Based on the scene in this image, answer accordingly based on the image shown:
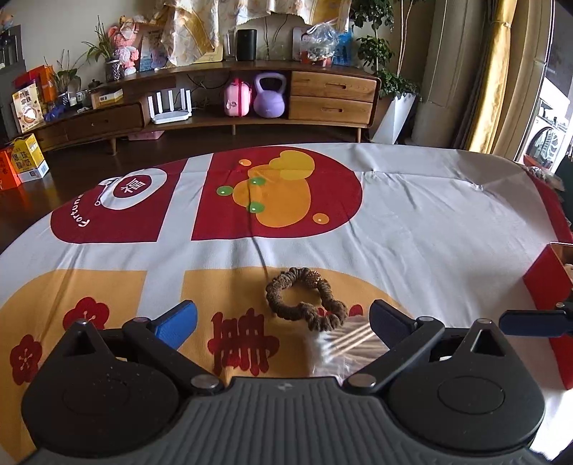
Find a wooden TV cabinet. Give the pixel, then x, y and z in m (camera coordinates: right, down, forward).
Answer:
[251, 104], at (-0.190, -0.785, 1.426)

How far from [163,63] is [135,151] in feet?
1.948

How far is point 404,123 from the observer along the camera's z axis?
1668 mm

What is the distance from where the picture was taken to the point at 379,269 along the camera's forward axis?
258 mm

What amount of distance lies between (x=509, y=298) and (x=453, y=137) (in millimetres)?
1691

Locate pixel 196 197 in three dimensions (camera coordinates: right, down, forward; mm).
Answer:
(-110, -51, 325)

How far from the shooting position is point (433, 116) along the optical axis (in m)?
1.445

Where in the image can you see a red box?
[550,283]

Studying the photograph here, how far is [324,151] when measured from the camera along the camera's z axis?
0.441 metres

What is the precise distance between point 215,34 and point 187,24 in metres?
0.197

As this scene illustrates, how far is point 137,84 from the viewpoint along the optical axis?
124.2cm

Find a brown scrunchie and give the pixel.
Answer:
(304, 303)

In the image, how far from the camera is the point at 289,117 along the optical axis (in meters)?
1.437

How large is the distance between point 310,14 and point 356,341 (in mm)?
1719

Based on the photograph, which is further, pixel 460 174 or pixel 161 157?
pixel 161 157

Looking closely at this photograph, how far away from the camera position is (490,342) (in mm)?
65

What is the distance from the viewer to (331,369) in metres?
0.161

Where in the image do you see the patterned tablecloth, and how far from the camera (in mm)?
[430,233], 306 mm

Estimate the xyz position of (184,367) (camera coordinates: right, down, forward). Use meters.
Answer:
(-0.027, 0.035, 0.063)

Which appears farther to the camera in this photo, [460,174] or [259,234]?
[460,174]

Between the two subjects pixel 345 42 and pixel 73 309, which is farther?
pixel 345 42
